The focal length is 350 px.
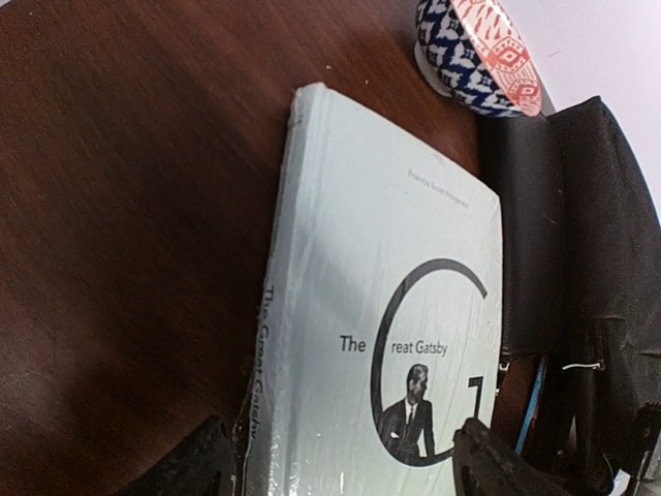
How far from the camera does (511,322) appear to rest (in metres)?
0.198

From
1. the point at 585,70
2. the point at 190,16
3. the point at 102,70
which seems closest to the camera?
the point at 102,70

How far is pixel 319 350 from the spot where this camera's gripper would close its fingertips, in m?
0.032

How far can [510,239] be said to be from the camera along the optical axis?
8.24 inches

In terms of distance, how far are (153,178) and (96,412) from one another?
80 mm

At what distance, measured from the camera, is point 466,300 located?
17.2 cm

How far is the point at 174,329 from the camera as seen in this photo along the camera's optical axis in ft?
0.343

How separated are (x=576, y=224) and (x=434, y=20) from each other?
0.698 ft

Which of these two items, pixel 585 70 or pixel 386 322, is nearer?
pixel 386 322

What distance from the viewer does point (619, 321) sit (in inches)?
8.02

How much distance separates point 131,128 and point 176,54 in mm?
37

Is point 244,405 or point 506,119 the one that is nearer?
point 244,405

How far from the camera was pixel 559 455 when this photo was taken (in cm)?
27.7

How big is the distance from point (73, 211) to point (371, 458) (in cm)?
14.1

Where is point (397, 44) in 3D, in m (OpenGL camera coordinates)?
(0.037, 0.138, -0.194)

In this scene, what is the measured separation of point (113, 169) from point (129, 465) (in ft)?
0.323

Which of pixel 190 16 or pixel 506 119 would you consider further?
pixel 506 119

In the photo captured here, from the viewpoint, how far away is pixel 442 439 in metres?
0.153

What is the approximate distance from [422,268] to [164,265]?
0.346 feet

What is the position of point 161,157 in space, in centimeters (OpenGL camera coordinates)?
(-6.1, 3.5, -10.6)

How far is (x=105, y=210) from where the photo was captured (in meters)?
0.094

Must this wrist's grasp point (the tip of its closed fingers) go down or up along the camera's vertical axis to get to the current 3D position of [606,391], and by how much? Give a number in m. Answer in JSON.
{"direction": "down", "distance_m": 0.049}

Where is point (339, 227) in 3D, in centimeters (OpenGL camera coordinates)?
(0.0, 1.1, -12.5)

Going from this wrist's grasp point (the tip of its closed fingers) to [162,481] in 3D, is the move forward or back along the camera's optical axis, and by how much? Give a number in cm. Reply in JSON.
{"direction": "back", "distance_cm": 3.5}

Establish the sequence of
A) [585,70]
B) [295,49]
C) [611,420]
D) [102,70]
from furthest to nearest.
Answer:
[585,70]
[611,420]
[295,49]
[102,70]

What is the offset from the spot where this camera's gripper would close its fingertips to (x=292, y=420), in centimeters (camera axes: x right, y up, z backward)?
(-1.6, 0.0, -1.2)

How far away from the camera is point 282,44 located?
0.461ft
